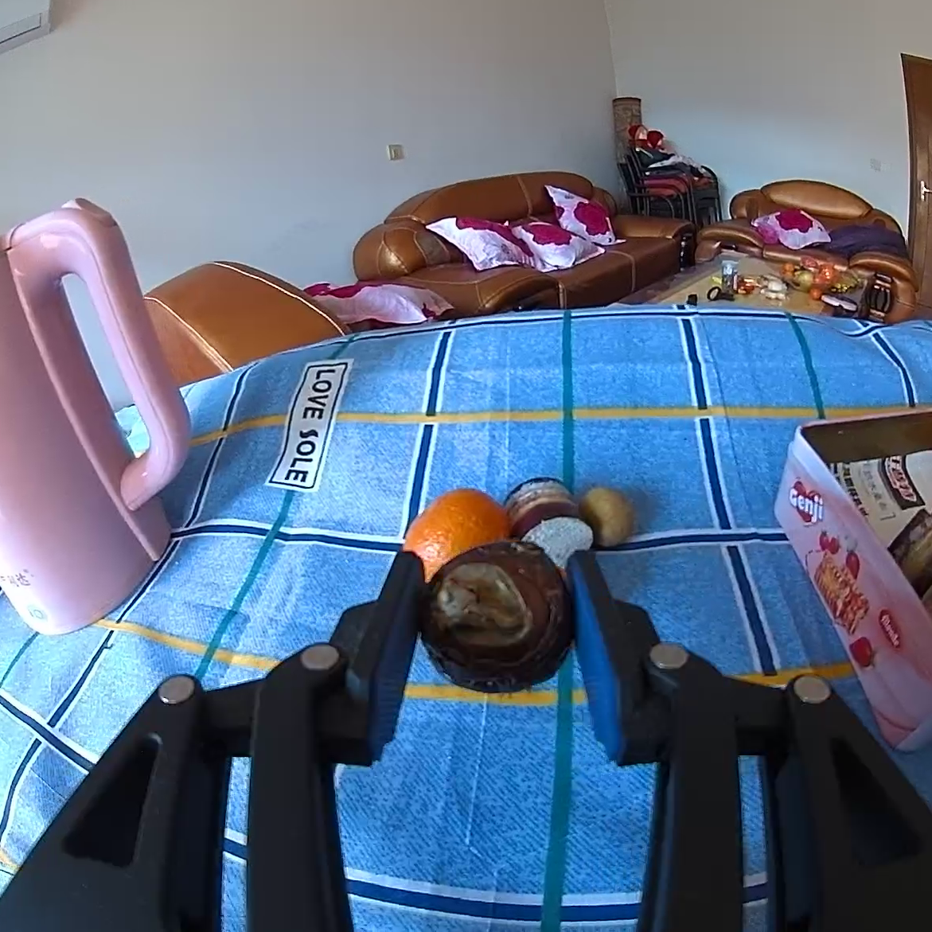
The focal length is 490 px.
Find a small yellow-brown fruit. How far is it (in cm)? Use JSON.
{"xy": [606, 509], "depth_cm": 21.0}
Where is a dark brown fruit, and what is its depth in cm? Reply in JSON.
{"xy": [496, 618], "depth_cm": 9.9}
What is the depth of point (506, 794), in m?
0.126
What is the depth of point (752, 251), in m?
2.640
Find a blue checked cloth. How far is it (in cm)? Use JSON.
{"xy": [681, 409], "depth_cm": 26.1}
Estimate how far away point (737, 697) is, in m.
0.067
